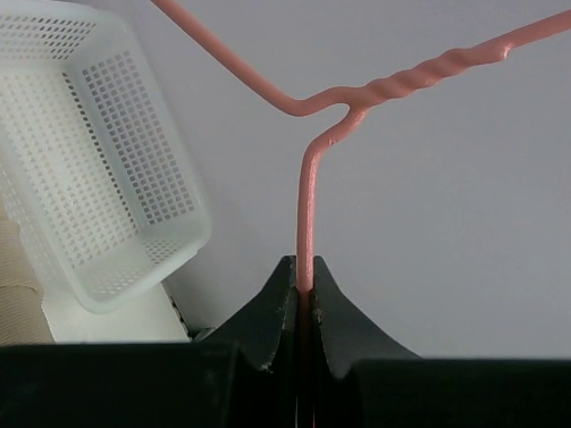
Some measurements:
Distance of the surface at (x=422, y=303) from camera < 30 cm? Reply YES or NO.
NO
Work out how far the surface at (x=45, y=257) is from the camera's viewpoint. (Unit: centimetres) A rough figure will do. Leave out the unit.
49
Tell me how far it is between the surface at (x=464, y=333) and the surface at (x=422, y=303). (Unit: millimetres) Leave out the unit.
73
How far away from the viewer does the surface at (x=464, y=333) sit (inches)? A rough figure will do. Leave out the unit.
25
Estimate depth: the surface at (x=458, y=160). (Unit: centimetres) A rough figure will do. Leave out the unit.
54
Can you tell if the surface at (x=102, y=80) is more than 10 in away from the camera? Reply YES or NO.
YES
